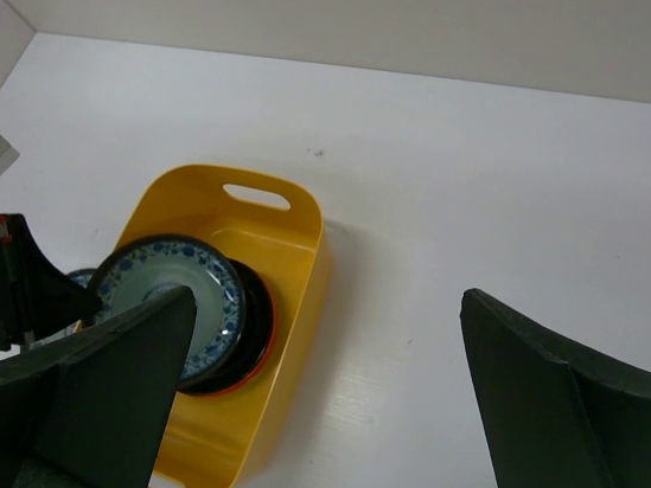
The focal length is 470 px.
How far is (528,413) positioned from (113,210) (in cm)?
64.8

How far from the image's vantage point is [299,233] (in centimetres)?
55.6

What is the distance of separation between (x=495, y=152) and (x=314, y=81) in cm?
27.0

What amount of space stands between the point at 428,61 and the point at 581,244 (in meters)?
0.297

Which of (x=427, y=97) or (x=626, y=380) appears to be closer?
(x=626, y=380)

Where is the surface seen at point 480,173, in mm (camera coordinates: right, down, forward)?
(188, -86, 555)

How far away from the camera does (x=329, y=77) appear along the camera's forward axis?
654 millimetres

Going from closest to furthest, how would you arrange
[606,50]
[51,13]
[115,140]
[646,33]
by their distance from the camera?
[646,33], [606,50], [115,140], [51,13]

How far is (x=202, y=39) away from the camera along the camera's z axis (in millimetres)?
699

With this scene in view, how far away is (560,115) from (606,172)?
0.092 metres

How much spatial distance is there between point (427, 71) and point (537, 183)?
8.31 inches

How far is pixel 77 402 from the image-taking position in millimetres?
88

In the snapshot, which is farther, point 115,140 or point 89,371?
point 115,140

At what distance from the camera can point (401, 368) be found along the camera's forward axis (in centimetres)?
49.3

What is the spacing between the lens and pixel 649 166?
51.6 cm

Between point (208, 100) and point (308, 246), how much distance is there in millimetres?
290

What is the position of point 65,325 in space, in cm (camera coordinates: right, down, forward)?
(-21.7, 6.8, 39.6)

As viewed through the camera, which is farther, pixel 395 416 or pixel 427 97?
pixel 427 97

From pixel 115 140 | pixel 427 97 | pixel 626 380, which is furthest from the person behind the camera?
pixel 115 140

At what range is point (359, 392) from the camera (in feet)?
1.616

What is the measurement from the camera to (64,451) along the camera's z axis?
0.084 m

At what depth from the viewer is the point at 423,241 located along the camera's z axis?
53.9cm

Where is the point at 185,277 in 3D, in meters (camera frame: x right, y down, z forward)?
(-0.136, 0.033, 0.461)
